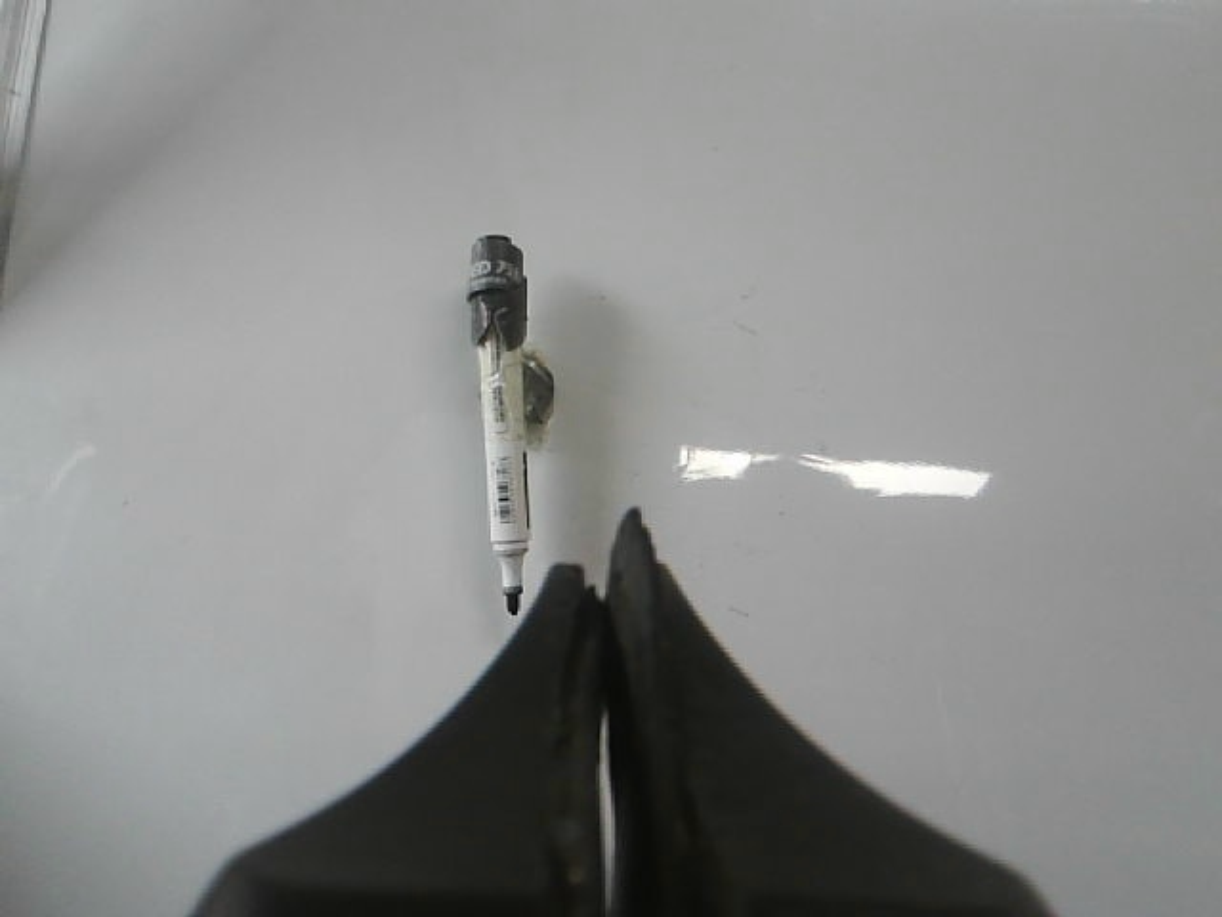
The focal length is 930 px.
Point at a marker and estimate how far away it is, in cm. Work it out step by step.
Location: (499, 281)
Edge pixels: (496, 235), (501, 571)
Span in pixels = √((501 − 496)² + (571 − 235)²) = 336 px
Actual span ≈ 12.1 cm
Depth = focal length × actual span ÷ span in pixels = 930 × 12.1 ÷ 336 = 33.5 cm
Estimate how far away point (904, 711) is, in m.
0.343
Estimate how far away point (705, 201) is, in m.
0.371
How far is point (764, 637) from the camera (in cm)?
34.7
